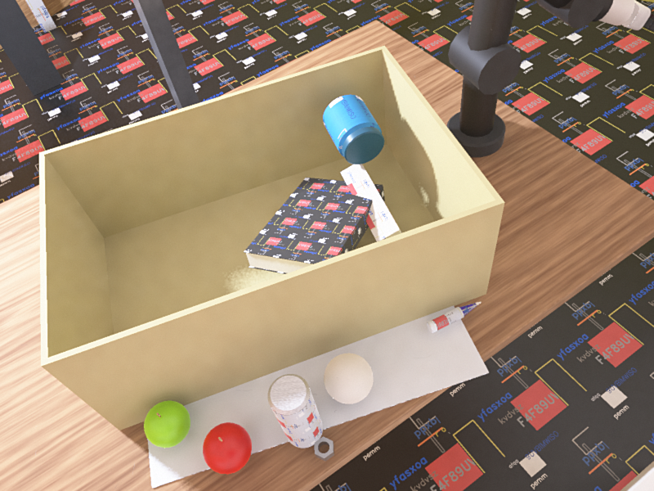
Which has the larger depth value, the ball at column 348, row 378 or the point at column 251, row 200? the point at column 251, row 200
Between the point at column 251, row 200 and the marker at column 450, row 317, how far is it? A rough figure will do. 449 mm
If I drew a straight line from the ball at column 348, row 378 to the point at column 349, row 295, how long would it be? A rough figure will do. 112 mm
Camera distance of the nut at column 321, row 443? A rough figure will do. 760 mm
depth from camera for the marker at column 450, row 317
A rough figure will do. 842 mm
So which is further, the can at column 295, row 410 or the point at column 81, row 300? the point at column 81, row 300
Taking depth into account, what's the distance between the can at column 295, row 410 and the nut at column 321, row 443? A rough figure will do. 127 mm
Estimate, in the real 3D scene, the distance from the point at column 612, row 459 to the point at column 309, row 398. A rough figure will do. 1152 mm
